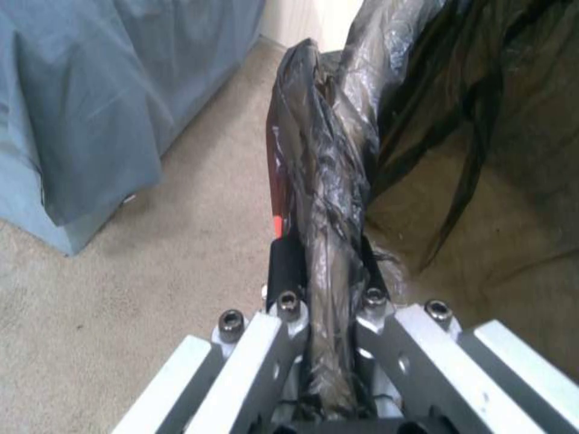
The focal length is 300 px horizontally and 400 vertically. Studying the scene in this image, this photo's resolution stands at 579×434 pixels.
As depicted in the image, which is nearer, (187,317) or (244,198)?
(187,317)

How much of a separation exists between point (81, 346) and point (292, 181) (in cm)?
42.7

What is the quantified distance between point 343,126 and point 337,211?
0.097ft

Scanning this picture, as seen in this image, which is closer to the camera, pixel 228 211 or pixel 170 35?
pixel 170 35

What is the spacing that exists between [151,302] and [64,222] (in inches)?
7.08

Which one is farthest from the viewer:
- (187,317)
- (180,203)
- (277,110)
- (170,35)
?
(180,203)

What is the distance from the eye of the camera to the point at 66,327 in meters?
0.415

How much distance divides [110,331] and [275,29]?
79.7 centimetres

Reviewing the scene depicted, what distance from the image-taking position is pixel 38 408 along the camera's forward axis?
0.366m

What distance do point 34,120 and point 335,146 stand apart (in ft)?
0.818

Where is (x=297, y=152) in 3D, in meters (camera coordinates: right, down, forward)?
(0.004, -0.022, 0.131)

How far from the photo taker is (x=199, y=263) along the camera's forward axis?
20.36 inches

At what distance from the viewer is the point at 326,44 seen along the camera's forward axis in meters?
0.907

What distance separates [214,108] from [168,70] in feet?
1.115

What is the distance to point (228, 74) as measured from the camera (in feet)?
2.016

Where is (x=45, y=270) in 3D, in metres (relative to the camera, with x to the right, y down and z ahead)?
(-0.368, 0.059, 0.443)

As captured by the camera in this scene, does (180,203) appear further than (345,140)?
Yes

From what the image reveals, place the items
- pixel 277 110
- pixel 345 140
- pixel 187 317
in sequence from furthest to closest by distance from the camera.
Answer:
pixel 187 317, pixel 277 110, pixel 345 140

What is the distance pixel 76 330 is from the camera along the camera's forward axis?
417mm

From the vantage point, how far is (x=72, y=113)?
0.250 m

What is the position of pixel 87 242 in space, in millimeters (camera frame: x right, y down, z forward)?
(-325, 28, 474)

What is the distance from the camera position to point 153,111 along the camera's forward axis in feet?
1.110

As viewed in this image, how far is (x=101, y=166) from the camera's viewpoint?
11.58 inches
